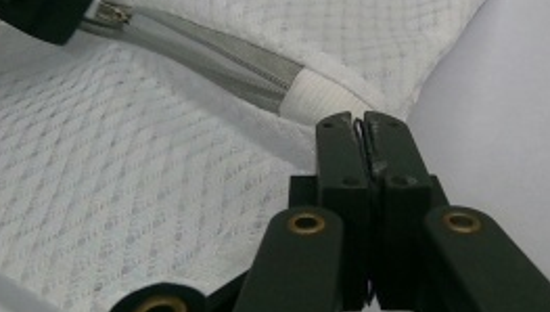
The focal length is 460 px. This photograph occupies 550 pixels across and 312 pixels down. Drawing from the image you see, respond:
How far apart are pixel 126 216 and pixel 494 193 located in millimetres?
119

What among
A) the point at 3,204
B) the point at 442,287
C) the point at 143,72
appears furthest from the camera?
the point at 143,72

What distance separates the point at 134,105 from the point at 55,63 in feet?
0.136

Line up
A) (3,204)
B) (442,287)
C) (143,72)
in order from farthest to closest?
(143,72) → (3,204) → (442,287)

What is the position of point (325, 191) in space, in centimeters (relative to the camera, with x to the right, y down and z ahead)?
(0.9, 0.6, 8.0)

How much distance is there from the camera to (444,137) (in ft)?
0.535

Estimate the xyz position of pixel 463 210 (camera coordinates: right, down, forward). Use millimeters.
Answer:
(32, 9, 75)

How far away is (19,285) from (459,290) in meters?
0.131

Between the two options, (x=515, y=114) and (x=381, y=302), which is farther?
(x=515, y=114)

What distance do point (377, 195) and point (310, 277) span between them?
0.026m

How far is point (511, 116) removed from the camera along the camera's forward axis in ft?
0.545

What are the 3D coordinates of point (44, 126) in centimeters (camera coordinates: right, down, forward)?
(-8.4, -1.1, 17.9)

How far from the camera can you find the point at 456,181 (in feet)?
0.497

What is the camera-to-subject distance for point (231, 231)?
13.6 centimetres

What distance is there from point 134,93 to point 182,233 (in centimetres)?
6.8

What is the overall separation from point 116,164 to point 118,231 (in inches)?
1.25

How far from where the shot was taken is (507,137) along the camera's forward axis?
0.160 meters

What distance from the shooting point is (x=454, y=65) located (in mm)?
185

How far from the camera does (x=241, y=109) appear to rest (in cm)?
16.6

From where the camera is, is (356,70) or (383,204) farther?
(356,70)

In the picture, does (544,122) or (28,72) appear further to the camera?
(28,72)

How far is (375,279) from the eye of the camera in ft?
0.275

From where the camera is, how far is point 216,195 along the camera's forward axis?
14.8 centimetres
